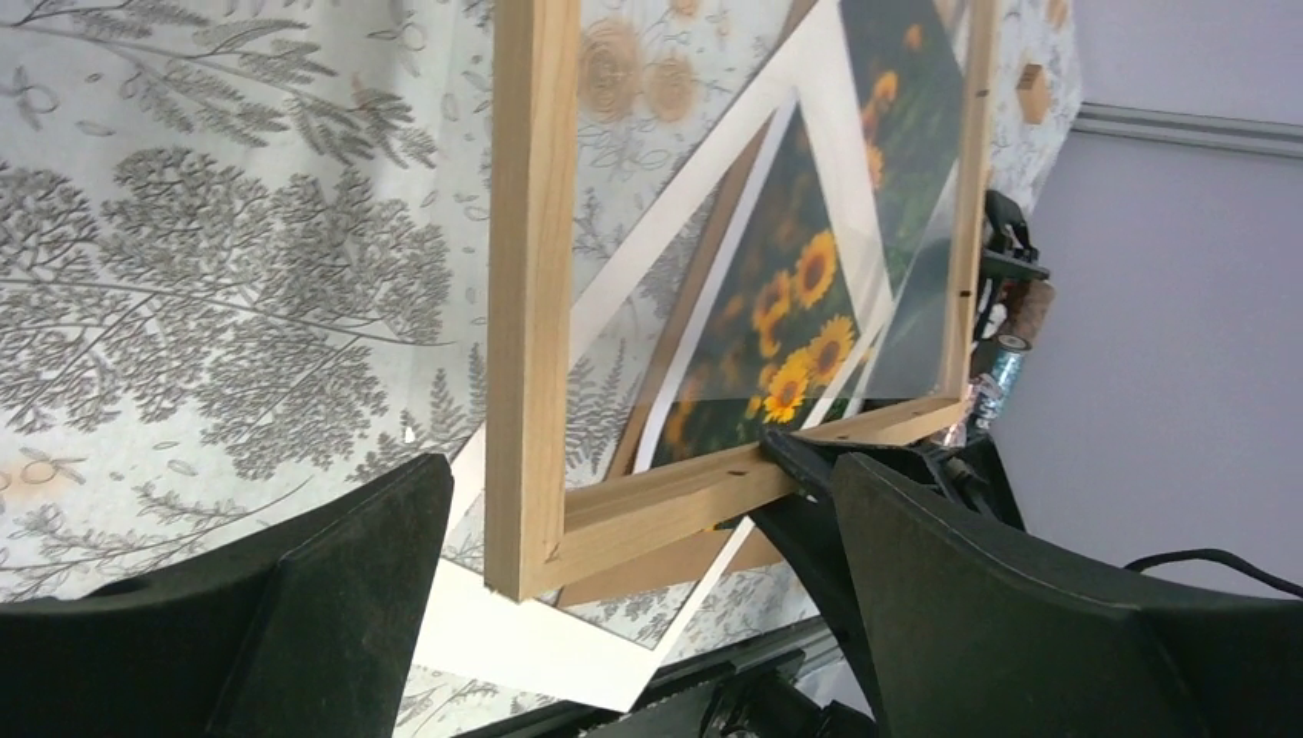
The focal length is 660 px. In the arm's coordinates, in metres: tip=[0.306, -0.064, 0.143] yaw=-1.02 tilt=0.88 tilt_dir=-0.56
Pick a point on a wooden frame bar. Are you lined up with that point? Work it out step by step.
Wooden frame bar: at (558, 537)
Where the gripper would land if lowered vertically: (555, 408)
Error right in the picture ≈ -0.006 m
Error up in the picture ≈ -0.037 m
Picture right, in the arm's axes = (cos(yaw), sin(yaw)) = (cos(-1.02), sin(-1.02)) = (0.523, -0.852)
Picture up, in the arm's axes = (-sin(yaw), cos(yaw)) = (0.852, 0.523)
Move = error right × picture right + error up × picture up = -0.006 × (0.523, -0.852) + (-0.037) × (0.852, 0.523) = (-0.035, -0.014) m
Target = tip + move = (0.306, -0.064) + (-0.035, -0.014) = (0.271, -0.078) m
Length of the move = √((-0.035)² + (-0.014)²) = 0.038 m
Lined up (within 0.02 m)? 0.038 ≥ 0.02, so no
